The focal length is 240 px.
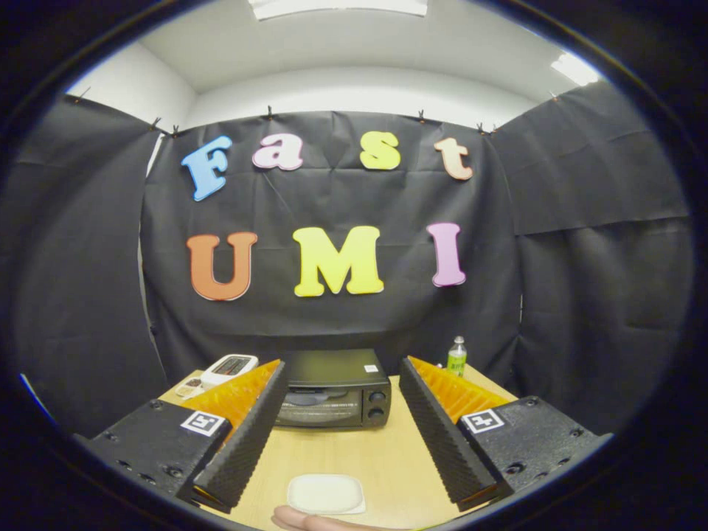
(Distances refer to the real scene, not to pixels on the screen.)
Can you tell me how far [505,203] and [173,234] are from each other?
5.274 ft

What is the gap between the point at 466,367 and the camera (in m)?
0.784

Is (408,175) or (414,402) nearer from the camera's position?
(414,402)

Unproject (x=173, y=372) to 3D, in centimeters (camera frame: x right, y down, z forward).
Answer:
(-82.7, 55.9, 77.0)

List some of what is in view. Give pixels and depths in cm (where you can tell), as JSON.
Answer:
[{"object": "closed black toaster oven", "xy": [332, 389], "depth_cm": 44.3}, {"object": "white square plate", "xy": [325, 493]}, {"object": "wooden table", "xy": [383, 461]}]

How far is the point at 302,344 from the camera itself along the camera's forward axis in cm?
85.5

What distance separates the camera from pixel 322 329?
874 mm

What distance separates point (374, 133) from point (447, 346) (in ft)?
3.917

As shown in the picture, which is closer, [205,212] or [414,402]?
[414,402]

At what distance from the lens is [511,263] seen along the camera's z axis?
1.010 m

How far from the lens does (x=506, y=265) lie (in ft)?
3.307

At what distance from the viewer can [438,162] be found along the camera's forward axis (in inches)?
41.15

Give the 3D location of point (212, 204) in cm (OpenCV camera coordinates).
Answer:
(-62.0, -31.6, 90.4)

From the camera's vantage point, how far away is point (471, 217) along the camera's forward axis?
3.313 ft

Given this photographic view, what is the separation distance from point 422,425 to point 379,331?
828 mm

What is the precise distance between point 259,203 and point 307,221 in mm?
228

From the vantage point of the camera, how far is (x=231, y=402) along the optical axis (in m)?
0.083

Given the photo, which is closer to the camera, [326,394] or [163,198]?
[326,394]
